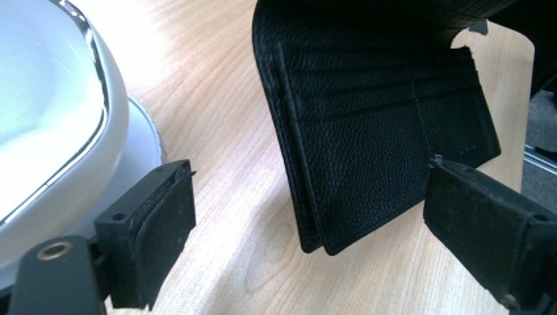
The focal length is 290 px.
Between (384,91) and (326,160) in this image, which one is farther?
(384,91)

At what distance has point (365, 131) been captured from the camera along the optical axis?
0.440ft

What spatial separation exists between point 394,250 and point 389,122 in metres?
0.08

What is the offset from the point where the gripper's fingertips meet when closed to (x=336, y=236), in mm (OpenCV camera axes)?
(14, 25, 2)

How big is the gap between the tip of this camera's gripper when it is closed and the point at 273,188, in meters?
0.07

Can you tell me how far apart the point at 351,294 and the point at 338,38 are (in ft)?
0.44

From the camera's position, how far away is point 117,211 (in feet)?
0.21

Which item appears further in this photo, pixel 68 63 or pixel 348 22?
pixel 68 63

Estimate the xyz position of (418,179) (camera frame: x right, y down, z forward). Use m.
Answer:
(0.075, 0.012, 0.153)

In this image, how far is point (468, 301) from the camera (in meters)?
0.16

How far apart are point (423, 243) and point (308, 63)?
13.5 cm

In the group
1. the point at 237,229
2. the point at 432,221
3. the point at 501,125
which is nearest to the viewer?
the point at 432,221

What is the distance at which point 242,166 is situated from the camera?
0.633 ft

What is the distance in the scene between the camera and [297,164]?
11.2cm

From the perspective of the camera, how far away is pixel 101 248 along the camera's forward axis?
0.06 meters

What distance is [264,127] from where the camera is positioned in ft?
0.70

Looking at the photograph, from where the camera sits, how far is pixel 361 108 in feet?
0.44

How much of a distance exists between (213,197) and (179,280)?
0.05m

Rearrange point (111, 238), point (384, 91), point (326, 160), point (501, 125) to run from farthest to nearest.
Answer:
point (501, 125), point (384, 91), point (326, 160), point (111, 238)

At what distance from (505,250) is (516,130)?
0.23 m

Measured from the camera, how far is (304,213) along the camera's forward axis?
0.370 feet

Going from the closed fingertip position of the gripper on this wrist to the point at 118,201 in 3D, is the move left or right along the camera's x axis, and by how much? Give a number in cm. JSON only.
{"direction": "left", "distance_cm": 4.9}

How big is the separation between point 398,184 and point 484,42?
0.27m

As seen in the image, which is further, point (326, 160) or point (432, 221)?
point (326, 160)

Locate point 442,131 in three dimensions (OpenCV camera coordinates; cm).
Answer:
(10.1, -1.6, 17.5)

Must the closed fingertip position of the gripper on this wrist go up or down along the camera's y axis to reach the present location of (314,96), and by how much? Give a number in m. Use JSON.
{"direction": "up", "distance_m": 0.033}

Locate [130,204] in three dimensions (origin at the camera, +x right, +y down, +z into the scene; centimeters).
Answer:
(-3.6, 1.1, 6.9)
